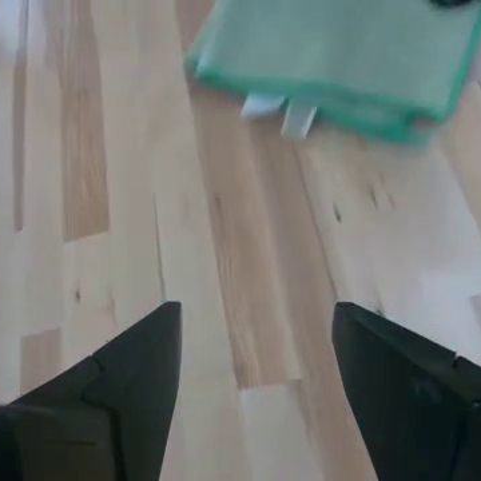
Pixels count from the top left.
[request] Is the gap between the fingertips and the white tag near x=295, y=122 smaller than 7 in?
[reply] No.
